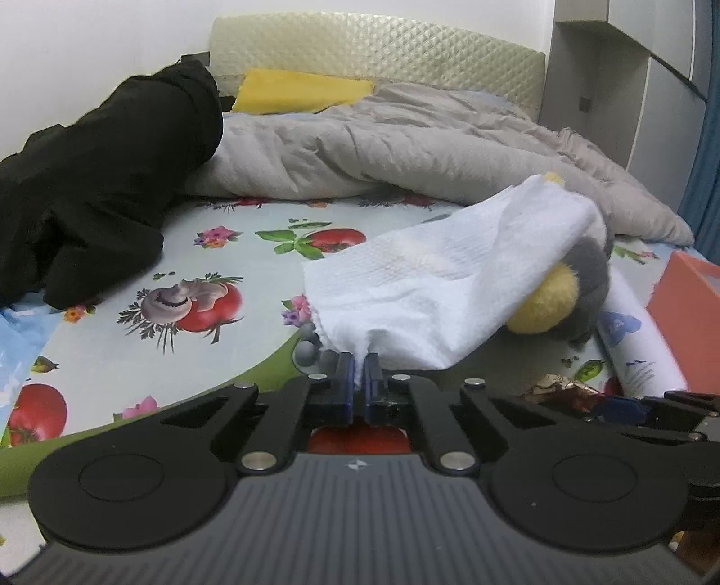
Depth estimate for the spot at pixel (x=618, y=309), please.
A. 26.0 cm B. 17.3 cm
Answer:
A
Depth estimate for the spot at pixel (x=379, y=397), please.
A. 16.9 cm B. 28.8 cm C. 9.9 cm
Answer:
C
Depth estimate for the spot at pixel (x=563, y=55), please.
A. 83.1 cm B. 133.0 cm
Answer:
B
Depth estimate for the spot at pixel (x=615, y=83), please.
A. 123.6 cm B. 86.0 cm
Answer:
A
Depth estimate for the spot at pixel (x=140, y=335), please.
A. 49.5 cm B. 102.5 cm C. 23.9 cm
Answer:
C
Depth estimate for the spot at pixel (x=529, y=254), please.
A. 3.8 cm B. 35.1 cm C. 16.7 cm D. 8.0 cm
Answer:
C
